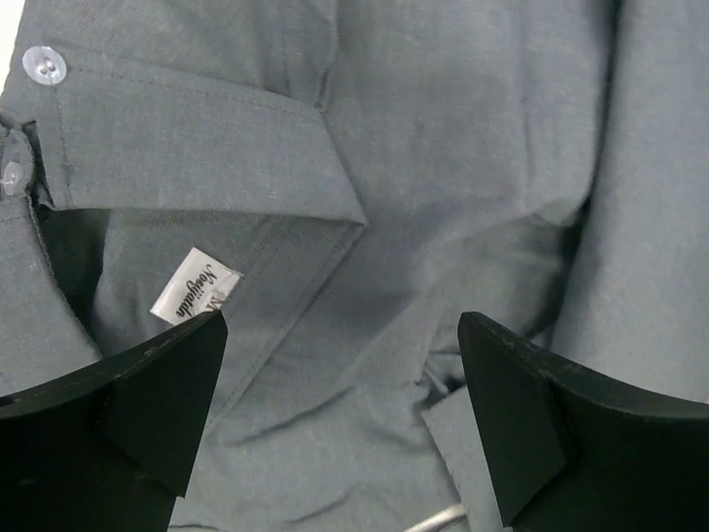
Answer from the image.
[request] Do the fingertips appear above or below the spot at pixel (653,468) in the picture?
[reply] Above
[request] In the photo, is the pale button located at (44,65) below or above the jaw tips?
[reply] Above
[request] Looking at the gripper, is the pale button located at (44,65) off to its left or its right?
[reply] Left
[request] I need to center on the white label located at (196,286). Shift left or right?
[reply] Left
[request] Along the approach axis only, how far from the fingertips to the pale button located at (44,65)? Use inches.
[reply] About 2.7 in
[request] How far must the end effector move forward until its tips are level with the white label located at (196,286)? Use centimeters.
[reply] About 3.0 cm
